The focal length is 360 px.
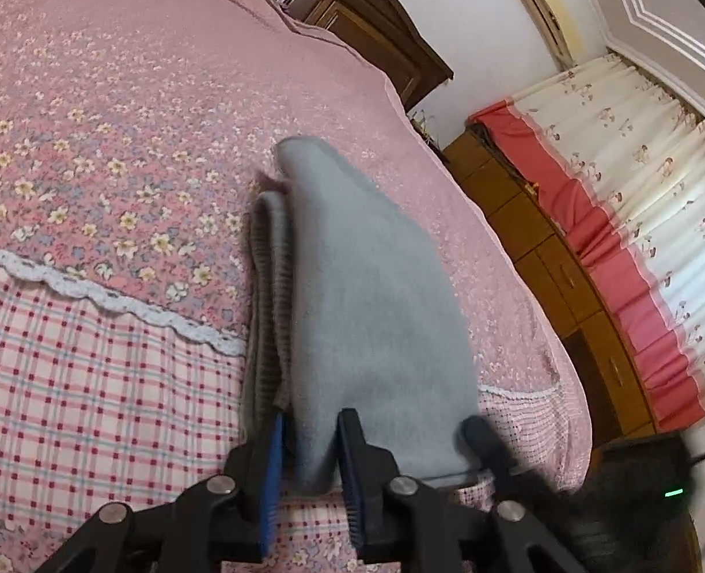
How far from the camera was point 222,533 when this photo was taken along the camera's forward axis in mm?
62

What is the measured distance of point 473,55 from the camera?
246.9 cm

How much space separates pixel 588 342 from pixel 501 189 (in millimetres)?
1397

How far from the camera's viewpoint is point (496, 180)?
2.700 m

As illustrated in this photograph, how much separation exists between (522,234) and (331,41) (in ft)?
5.929

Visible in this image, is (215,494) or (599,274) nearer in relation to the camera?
(215,494)

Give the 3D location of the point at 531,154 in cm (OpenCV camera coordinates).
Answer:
(156.6, -117.0, 265.0)

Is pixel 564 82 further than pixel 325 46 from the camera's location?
Yes

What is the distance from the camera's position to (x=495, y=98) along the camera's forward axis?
2.856 metres

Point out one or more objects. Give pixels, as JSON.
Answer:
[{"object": "pink floral bedspread", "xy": [33, 175]}, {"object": "dark wooden headboard", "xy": [378, 20]}, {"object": "grey pants", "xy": [367, 302]}]

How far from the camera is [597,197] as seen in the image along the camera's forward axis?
2236 millimetres

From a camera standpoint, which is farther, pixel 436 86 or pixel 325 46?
pixel 436 86

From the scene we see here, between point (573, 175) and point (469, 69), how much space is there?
1.232 meters

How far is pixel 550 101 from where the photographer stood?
2673 mm

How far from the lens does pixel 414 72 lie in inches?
94.83

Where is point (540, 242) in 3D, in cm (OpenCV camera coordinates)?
(134.6, -34.6, 227.8)

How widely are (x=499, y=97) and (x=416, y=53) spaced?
1.050 meters

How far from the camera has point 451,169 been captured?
3.013 meters
